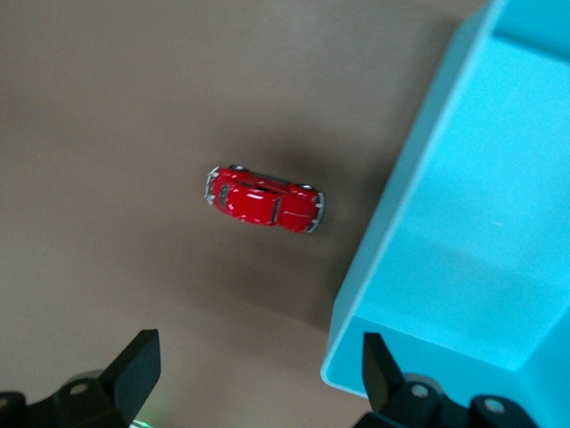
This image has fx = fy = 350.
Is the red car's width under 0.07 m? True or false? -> True
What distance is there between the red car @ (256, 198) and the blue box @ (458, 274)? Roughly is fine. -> About 0.22 m
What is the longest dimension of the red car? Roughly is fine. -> About 0.12 m
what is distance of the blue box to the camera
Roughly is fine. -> About 0.35 m
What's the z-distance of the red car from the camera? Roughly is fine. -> About 0.32 m
